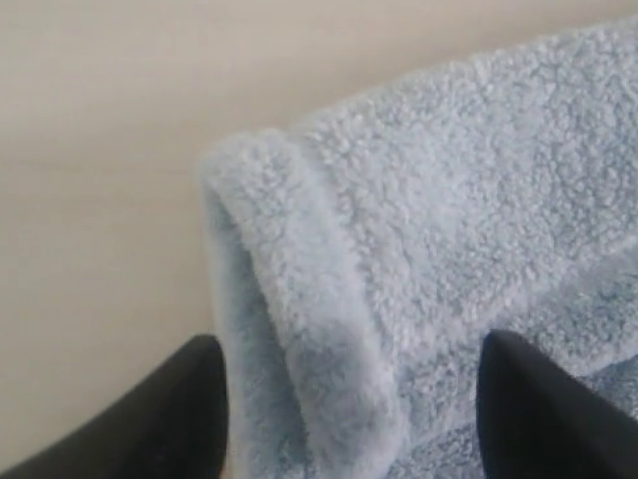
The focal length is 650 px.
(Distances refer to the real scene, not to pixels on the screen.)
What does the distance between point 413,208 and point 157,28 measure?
8.3cm

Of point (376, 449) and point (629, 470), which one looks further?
point (376, 449)

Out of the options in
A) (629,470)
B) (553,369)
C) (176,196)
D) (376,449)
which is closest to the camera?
(629,470)

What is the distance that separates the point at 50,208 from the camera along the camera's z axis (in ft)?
0.54

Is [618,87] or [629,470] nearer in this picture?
[629,470]

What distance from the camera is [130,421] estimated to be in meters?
0.09

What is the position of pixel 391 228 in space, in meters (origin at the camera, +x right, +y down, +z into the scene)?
(0.015, -0.002, 0.137)

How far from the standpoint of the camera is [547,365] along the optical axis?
10.1 cm

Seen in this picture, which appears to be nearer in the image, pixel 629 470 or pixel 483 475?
pixel 629 470

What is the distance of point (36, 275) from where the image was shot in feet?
0.53

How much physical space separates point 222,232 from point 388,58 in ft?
0.20

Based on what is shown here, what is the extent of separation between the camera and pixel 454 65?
0.15 meters

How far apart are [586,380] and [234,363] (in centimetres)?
8.0

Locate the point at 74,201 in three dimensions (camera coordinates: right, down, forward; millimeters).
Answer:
(-60, -9, 163)

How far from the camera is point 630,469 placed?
70 millimetres

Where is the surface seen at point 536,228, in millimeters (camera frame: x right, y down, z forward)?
(49, -3, 145)

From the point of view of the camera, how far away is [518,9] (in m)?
0.16

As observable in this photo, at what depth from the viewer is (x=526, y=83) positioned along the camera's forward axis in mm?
146

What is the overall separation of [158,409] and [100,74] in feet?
0.35

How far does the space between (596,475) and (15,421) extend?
0.441ft

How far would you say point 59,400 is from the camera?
6.20 inches

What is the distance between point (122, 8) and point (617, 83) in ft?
0.40

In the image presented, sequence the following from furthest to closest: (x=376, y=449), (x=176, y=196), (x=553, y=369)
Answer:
1. (x=176, y=196)
2. (x=376, y=449)
3. (x=553, y=369)
